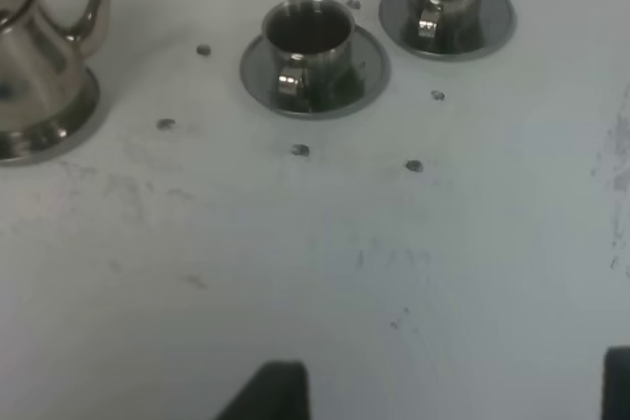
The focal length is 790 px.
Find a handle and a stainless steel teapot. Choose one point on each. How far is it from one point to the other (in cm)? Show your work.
Handle: at (428, 23), depth ≈ 53.0 cm
Stainless steel teapot: at (45, 89), depth ≈ 46.3 cm
Gap in the image plane ≈ 22.7 cm
Depth gap = 53.0 − 46.3 = 6.7 cm
Total distance = √(gap in the image plane² + depth gap²) = √(22.7² + 6.7²) = 23.7 cm
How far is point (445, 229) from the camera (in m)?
0.44
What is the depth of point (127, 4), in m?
0.57
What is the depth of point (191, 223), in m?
0.45
